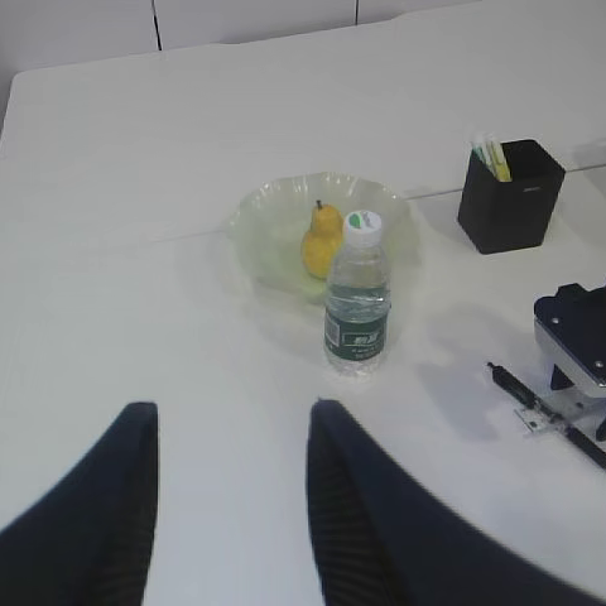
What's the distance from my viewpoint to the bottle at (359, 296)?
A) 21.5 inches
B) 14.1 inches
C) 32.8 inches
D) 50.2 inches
A
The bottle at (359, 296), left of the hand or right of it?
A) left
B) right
B
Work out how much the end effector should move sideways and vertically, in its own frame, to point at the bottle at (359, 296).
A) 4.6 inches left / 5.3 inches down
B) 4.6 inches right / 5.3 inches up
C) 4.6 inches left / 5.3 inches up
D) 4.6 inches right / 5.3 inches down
D
